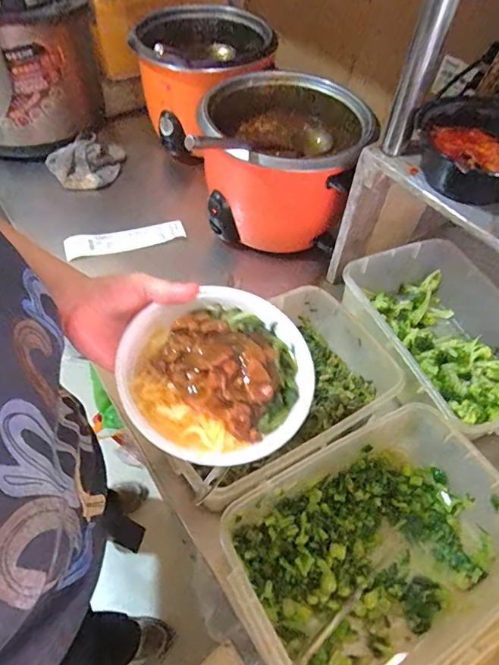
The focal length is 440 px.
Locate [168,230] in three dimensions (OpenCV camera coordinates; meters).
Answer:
(-0.156, -0.196, 0.846)

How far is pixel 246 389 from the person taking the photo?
1.173 ft

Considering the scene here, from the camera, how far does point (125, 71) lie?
3.382 ft

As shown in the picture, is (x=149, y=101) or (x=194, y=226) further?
(x=194, y=226)

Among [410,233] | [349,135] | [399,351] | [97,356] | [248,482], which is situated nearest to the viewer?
[97,356]

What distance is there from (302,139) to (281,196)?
17.2 centimetres

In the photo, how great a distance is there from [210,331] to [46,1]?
752mm

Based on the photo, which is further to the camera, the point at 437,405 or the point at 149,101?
the point at 149,101

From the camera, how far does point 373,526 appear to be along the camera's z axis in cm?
52.9

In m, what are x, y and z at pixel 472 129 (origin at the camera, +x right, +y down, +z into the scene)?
(0.285, -0.259, 0.564)

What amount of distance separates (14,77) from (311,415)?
2.604 ft

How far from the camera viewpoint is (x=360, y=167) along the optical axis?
61.6 cm

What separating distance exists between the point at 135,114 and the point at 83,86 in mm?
200

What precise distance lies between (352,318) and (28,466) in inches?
18.85

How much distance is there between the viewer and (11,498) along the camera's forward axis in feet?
0.778

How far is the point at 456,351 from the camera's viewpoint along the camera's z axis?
0.670 meters

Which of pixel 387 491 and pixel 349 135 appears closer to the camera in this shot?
pixel 387 491

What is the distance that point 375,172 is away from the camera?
0.599 meters

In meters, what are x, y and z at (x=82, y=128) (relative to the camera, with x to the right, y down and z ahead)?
(-0.353, -0.430, 0.927)

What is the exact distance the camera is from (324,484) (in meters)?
0.541

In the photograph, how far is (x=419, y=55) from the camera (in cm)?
52.0

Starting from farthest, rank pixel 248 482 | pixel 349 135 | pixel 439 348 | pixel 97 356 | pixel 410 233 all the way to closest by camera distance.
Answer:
pixel 410 233 → pixel 349 135 → pixel 439 348 → pixel 248 482 → pixel 97 356

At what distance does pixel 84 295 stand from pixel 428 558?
1.577 ft
